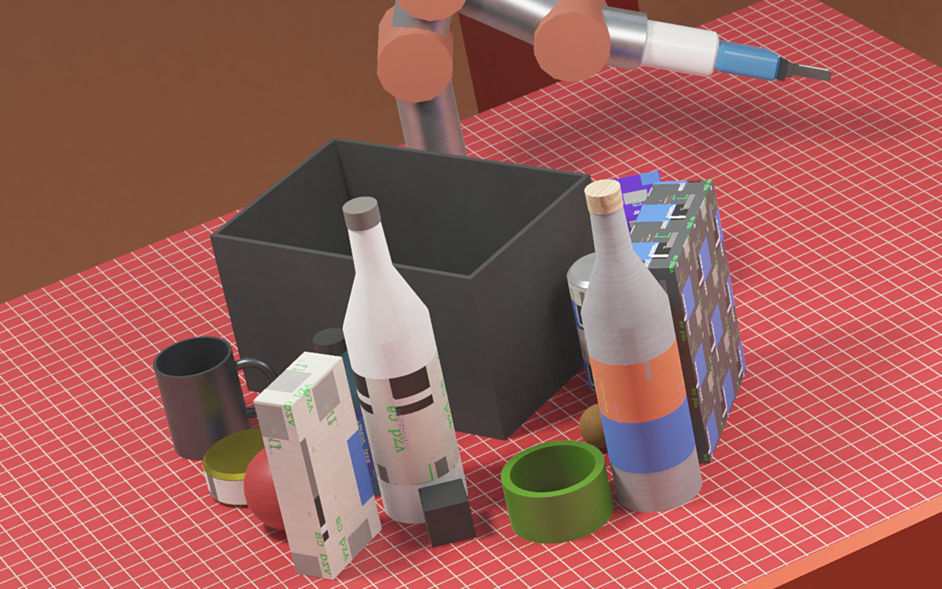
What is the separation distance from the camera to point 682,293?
3253 millimetres

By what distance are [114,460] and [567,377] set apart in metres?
0.432

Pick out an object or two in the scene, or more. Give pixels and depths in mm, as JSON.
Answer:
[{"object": "bottle", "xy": [636, 367], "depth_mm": 3204}, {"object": "cube", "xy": [447, 512], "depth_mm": 3275}]

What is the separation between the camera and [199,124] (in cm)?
587.3

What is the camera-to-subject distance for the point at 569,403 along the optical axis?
11.360ft

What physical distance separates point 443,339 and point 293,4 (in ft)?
9.405

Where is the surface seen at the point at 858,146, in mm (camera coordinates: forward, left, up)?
(3803, -391, 150)

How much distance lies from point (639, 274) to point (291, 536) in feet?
1.261

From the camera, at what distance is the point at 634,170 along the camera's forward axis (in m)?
3.847

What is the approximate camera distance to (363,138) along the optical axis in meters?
5.724

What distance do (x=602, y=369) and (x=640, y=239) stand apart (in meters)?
0.135

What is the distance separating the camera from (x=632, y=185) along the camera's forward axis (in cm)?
360.1

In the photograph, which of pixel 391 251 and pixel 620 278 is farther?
pixel 391 251

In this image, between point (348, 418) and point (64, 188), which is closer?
point (348, 418)

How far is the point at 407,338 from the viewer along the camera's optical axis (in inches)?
127.75

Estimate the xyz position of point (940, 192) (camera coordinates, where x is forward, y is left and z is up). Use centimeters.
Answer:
(368.5, -45.9, 10.0)

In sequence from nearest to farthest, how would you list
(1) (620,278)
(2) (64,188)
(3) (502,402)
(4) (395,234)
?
1. (1) (620,278)
2. (3) (502,402)
3. (4) (395,234)
4. (2) (64,188)

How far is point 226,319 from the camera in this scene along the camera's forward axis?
12.237 ft
